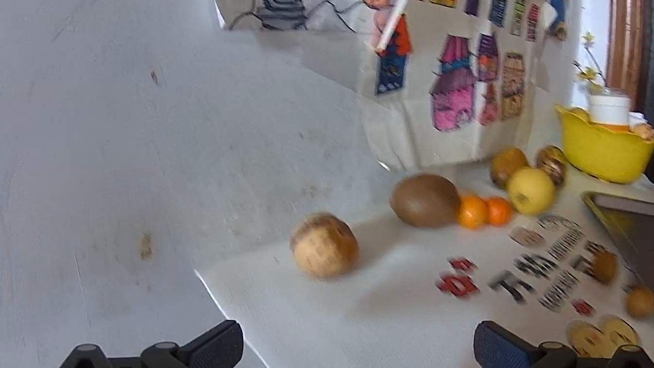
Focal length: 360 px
Starting at the middle of the photo, does the path to the metal tray at column 646, row 246 head towards or away from the right border? -> towards
If an object at the centre and the metal tray at column 646, row 246 were listed from left to right, would the metal tray at column 646, row 246 be listed before or after the centre object? -> after
